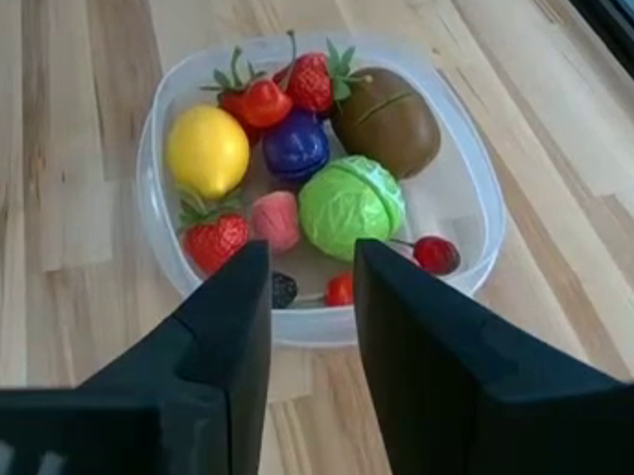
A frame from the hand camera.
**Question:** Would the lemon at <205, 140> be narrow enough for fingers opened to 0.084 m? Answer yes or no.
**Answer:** Yes

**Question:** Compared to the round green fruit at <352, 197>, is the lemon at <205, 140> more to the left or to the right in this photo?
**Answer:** left

